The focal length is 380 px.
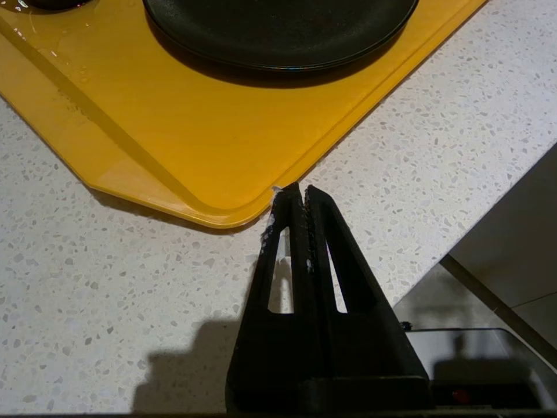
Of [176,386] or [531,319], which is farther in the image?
[531,319]

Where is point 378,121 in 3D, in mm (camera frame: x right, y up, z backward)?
(63, 55, -241)

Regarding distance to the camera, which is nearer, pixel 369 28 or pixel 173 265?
pixel 173 265

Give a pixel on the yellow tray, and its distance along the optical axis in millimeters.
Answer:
(174, 151), 232 millimeters

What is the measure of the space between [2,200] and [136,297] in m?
0.101

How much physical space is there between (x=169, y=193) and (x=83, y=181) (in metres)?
0.046

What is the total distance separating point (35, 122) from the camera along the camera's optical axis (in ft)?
0.696

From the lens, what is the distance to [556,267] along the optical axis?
75.3cm

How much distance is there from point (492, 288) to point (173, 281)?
97.7 cm

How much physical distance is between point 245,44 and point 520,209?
689 millimetres

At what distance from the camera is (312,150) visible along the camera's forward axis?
0.223m

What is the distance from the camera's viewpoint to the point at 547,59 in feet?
0.875

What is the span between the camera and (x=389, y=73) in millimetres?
257

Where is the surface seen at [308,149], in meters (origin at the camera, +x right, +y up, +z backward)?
(0.018, 0.036, -0.231)

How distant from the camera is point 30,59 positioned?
0.238 metres

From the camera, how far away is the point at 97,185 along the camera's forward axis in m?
0.197

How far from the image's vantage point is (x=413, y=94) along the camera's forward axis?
250 millimetres

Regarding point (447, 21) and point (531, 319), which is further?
point (531, 319)
